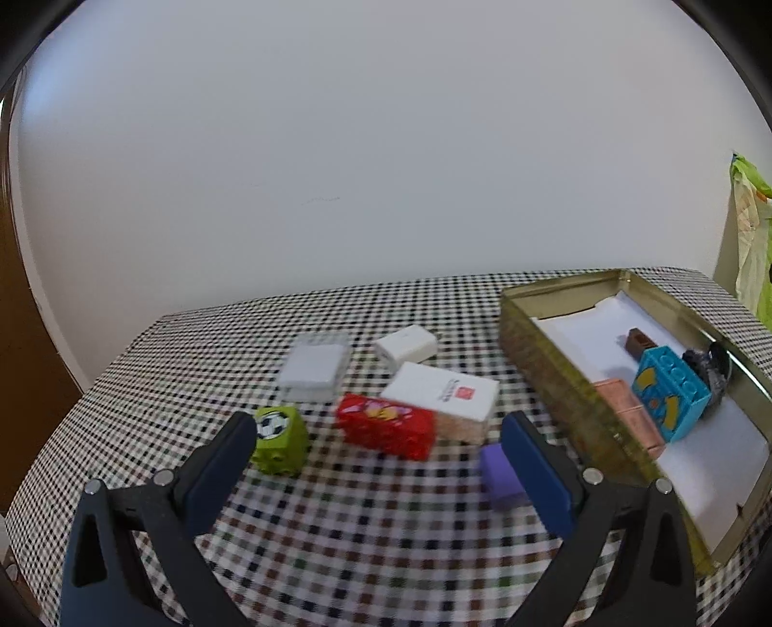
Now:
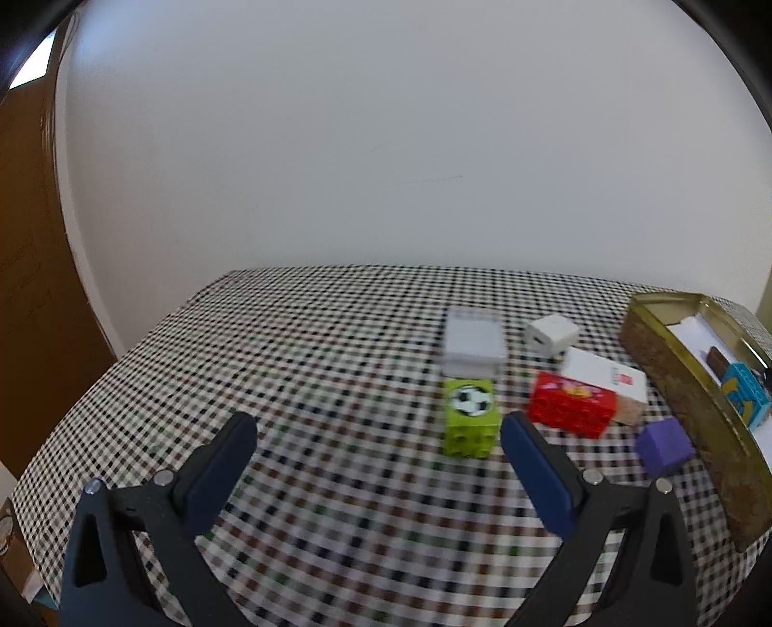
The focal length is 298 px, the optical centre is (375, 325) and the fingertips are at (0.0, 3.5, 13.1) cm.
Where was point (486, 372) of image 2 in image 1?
[325, 394]
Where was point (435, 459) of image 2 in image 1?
[256, 476]
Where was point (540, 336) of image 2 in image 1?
[385, 352]
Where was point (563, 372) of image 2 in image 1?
[384, 391]
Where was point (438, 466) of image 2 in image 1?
[256, 482]
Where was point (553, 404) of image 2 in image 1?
[352, 427]
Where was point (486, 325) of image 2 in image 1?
[331, 348]
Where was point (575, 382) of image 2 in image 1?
[385, 403]
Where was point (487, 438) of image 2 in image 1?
[275, 459]
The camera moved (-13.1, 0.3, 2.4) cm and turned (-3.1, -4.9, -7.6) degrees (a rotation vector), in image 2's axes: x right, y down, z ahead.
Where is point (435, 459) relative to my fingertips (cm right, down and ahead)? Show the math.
Match in image 1: (256, 476)
Lens distortion: too large to triangulate
Depth by eye ≈ 18.7 cm
Right of the camera ≈ 4.1 cm
Down from the camera ≈ 9.2 cm
Offset = (right, down, depth) - fingertips = (4.1, 9.2, 18.7) - (0.0, 3.5, 13.1) = (4.1, 5.7, 5.6) cm
Would the fingertips close on that exact spot? no
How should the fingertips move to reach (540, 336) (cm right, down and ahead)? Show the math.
Match in image 1: (385, 352)
Lens distortion: too large to triangulate
Depth by eye ≈ 25.9 cm
Right of the camera ≈ 16.1 cm
Down from the camera ≈ 1.1 cm
Offset = (right, down, depth) - fingertips = (16.1, 1.1, 25.9) - (0.0, 3.5, 13.1) = (16.1, -2.4, 12.8) cm
Would the fingertips close on that exact spot? no
